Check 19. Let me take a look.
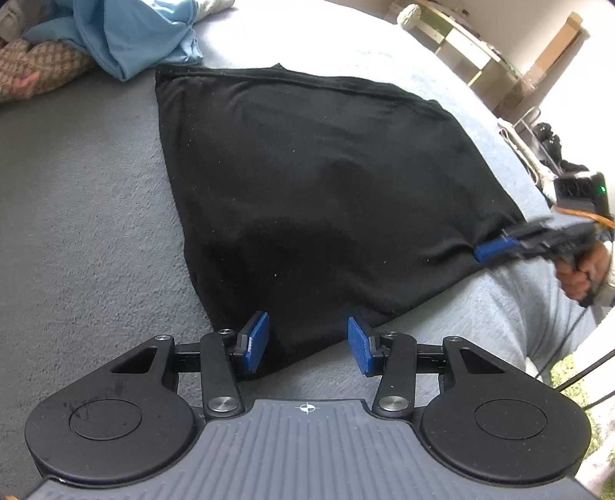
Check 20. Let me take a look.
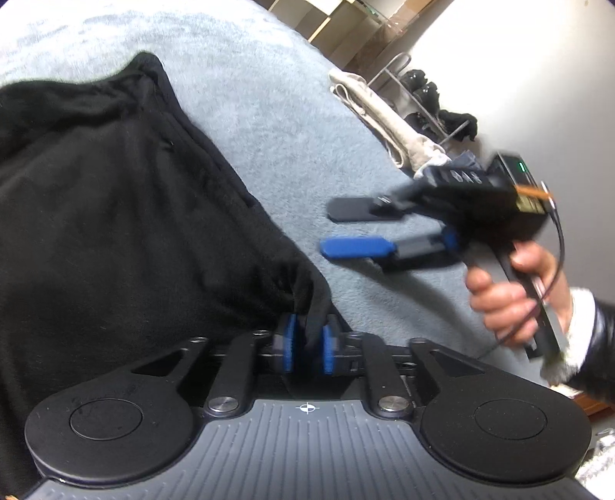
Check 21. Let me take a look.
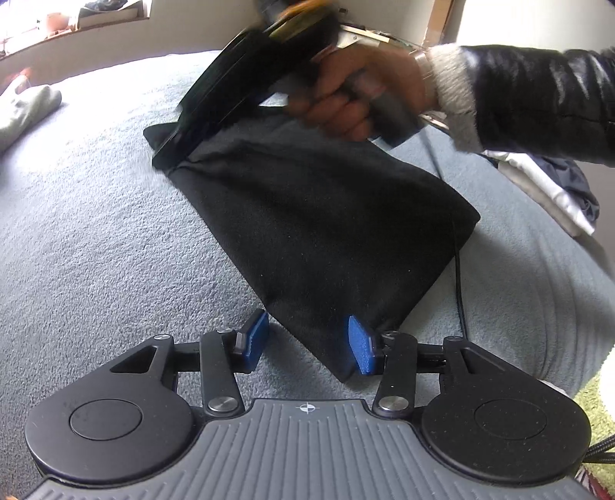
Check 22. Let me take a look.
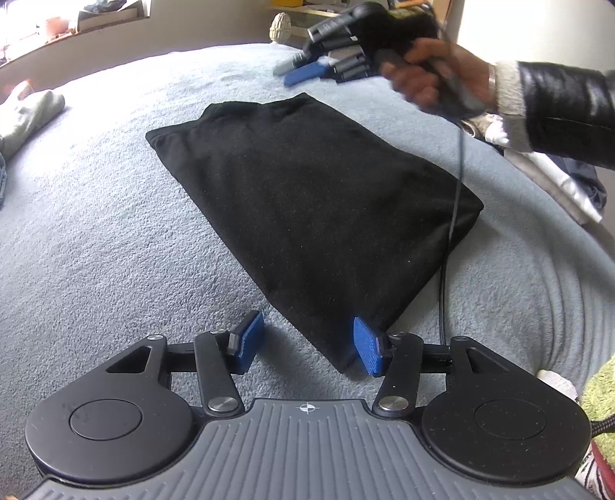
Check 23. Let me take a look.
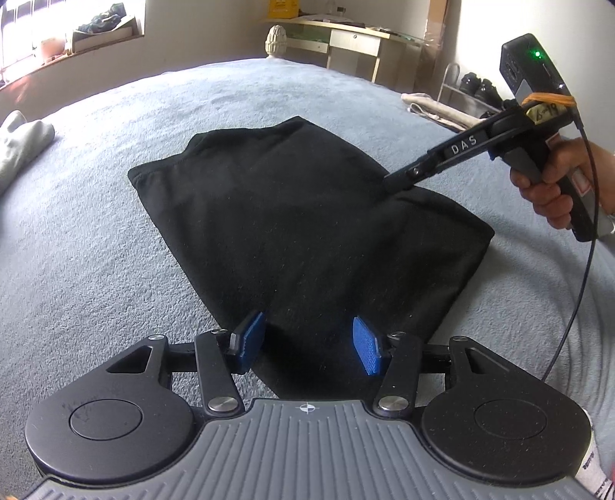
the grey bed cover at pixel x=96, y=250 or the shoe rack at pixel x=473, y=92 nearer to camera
The grey bed cover

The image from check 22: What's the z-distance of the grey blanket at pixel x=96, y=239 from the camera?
About 15.9 cm

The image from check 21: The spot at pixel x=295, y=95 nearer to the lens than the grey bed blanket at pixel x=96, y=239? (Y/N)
N

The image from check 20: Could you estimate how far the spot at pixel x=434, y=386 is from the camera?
About 6.6 cm

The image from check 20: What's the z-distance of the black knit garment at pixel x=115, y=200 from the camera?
About 13.8 cm

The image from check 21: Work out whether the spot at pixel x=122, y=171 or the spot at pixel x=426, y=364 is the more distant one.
The spot at pixel x=122, y=171

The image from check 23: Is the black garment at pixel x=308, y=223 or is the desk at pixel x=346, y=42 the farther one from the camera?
The desk

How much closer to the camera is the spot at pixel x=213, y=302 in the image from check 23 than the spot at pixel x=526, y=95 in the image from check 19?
90.5 cm

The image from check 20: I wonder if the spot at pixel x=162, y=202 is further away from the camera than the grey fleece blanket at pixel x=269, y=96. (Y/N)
N

